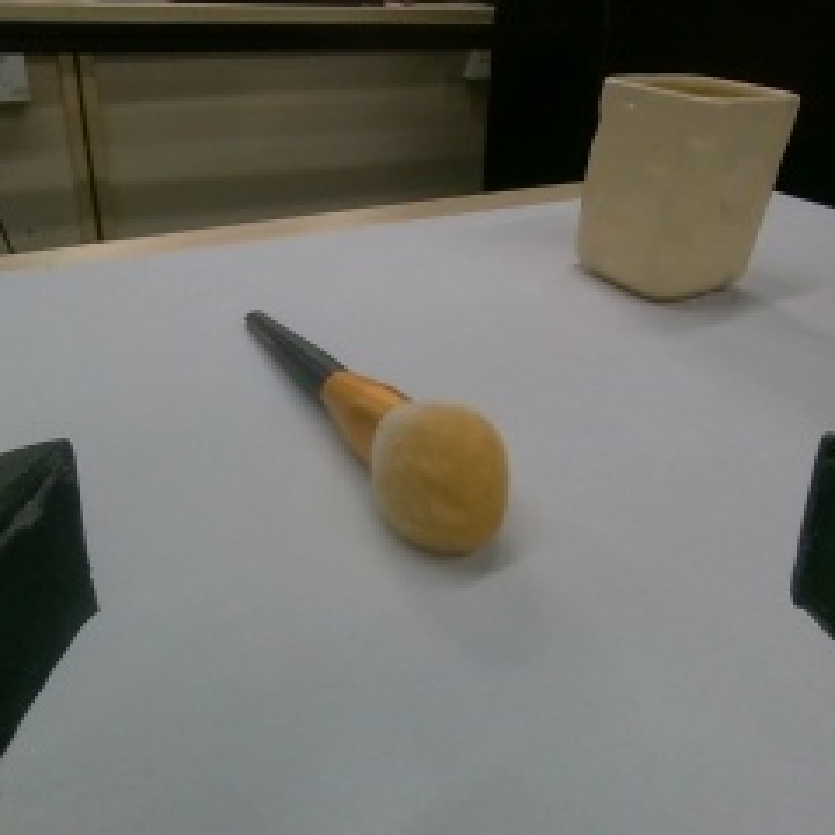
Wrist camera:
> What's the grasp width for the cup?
Around 9.8 centimetres across.
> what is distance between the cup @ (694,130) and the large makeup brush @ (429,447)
Roughly 25.6 centimetres.
